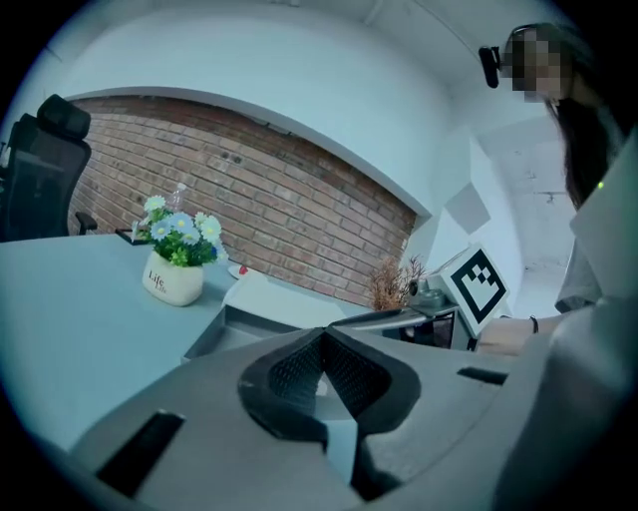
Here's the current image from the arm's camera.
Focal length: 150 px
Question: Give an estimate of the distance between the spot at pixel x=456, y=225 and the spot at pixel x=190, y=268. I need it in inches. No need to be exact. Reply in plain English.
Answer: Around 49 in, point to point.

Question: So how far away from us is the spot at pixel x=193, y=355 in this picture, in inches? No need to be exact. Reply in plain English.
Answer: I'd say 5 in.

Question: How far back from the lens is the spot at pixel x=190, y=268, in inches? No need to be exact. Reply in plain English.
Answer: Around 9 in.

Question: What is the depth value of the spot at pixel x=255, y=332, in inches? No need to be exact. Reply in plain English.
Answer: Approximately 9 in.

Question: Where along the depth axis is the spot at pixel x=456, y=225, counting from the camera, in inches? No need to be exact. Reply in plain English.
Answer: 30 in or so.

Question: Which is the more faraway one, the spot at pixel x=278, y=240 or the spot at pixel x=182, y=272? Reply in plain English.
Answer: The spot at pixel x=278, y=240 is farther.

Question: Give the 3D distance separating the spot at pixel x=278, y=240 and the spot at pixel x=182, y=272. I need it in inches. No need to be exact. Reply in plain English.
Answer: About 19 in apart.

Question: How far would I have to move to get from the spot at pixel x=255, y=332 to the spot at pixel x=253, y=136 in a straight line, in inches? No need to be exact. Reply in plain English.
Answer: The distance is about 32 in.

